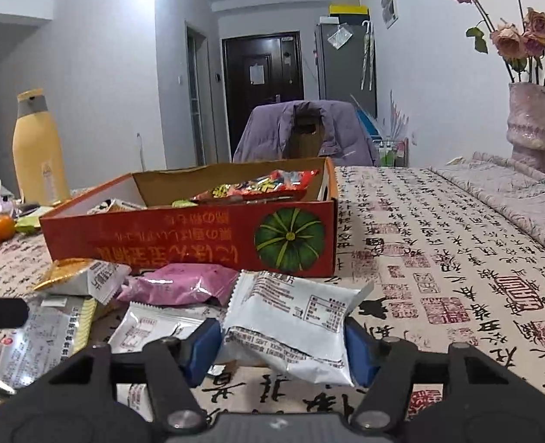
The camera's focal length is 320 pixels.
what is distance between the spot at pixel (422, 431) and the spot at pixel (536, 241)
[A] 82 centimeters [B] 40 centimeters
B
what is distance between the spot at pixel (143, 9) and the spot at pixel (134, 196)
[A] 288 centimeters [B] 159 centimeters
A
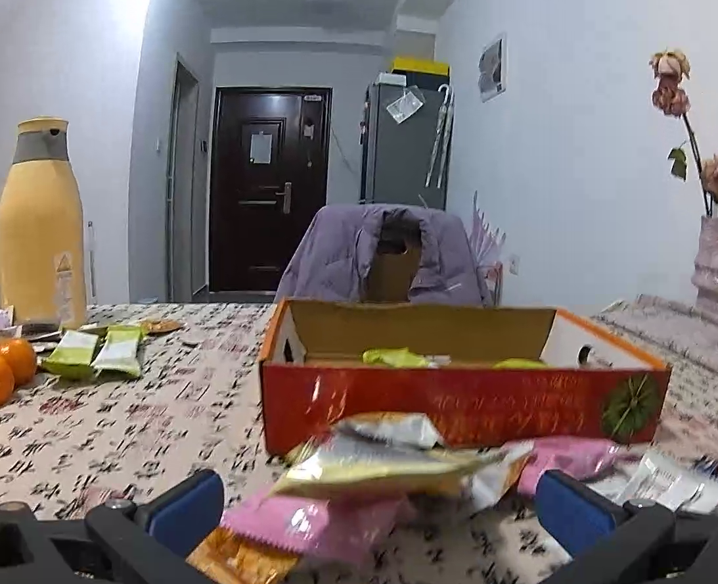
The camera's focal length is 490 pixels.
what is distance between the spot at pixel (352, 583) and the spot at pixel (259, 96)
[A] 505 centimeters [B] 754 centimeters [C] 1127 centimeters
A
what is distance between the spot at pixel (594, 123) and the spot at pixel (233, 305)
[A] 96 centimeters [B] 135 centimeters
B
